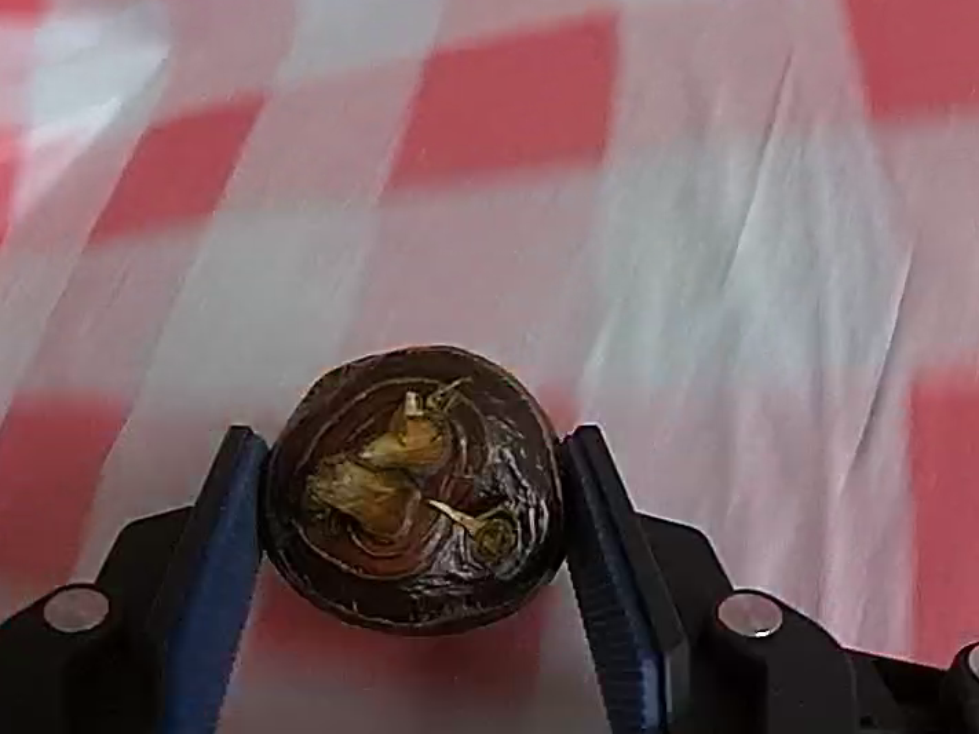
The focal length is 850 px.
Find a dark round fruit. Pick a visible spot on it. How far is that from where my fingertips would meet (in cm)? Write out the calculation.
Where the fingertips would meet: pixel (422, 476), depth ≈ 12.9 cm
Dark round fruit: pixel (416, 501), depth ≈ 10.1 cm
Ahead = object depth - fingertip depth = 10.1 - 12.9 = -2.8 cm
Right of the fingertips ≈ -0.1 cm
Down from the fingertips ≈ -0.5 cm
Distance = sqrt(ahead^2 + right^2 + down^2) = sqrt((-2.8)^2 + (-0.1)^2 + (-0.5)^2) = 2.8 cm
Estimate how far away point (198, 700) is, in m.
0.074
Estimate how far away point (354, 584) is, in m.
0.101
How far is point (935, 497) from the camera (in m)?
0.106
